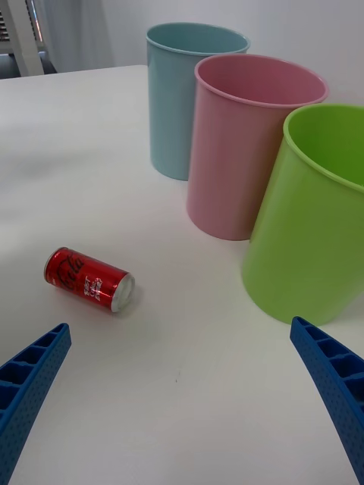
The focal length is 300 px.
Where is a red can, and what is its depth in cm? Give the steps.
Pixel: (114, 289)
Edges: (47, 259), (131, 296)
Size in the image = sqrt((131 - 47)^2 + (296 - 259)^2) = 92 px
Physical size: about 11.4 cm
Distance from the camera = focal length * physical size / size in the image = 300 * 11.4 / 92 = 37.2 cm
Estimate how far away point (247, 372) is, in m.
0.344
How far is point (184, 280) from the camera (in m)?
0.424
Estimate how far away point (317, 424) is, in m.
0.312
